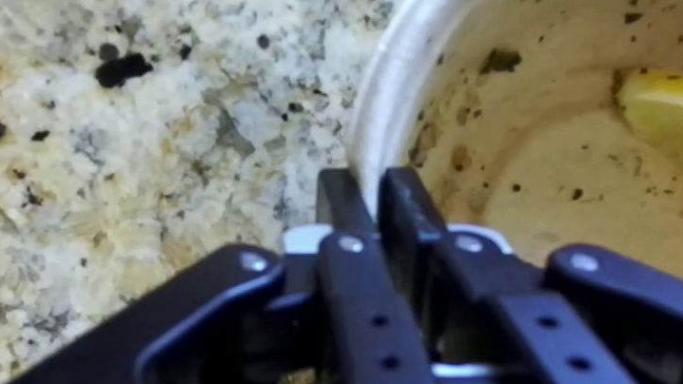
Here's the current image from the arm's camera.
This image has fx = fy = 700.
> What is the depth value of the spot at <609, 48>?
226 millimetres.
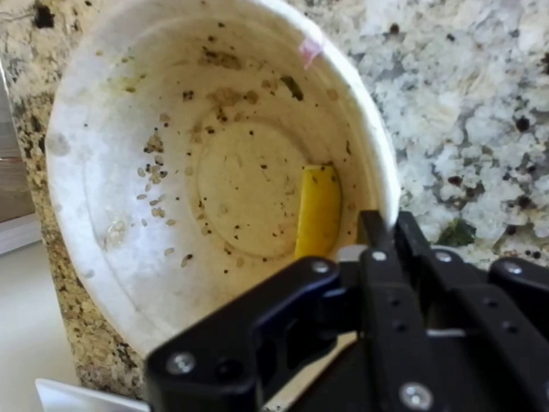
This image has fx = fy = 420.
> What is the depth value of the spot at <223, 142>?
245 millimetres.
